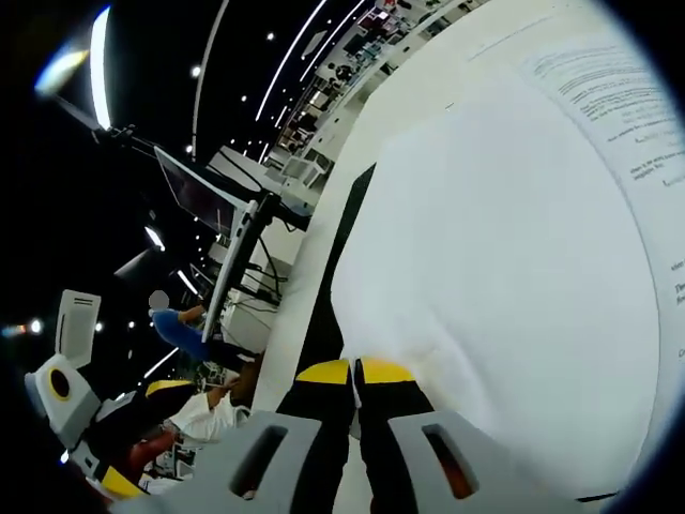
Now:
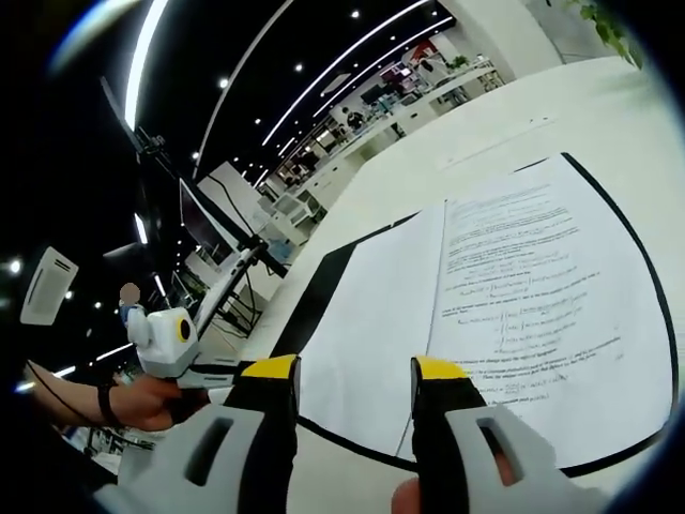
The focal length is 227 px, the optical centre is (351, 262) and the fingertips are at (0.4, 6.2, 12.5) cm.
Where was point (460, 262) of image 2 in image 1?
[600, 105]
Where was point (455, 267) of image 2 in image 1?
[597, 111]
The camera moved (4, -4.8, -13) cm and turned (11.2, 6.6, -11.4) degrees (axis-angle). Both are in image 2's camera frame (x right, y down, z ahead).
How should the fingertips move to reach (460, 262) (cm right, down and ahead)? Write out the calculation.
Same point in image 1: (600, 105)
Lens distortion: too large to triangulate
Estimated depth ~ 19.8 cm
Right of the camera ~ 10.4 cm
Down from the camera ~ 0.1 cm
Offset = (right, down, depth) - fingertips = (10.4, 0.1, 19.8) - (0.4, 6.2, 12.5) = (10.0, -6.1, 7.3) cm
Would the fingertips close on that exact spot? no
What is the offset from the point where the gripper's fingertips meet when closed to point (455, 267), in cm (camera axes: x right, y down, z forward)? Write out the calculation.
Same point in image 1: (597, 111)
Lens distortion: too large to triangulate
Estimated depth ~ 19.9 cm
Right of the camera ~ 9.9 cm
Down from the camera ~ 0.5 cm
Offset = (right, down, depth) - fingertips = (9.9, 0.5, 19.9) - (0.4, 6.2, 12.5) = (9.5, -5.7, 7.4) cm
Would the fingertips close on that exact spot? no
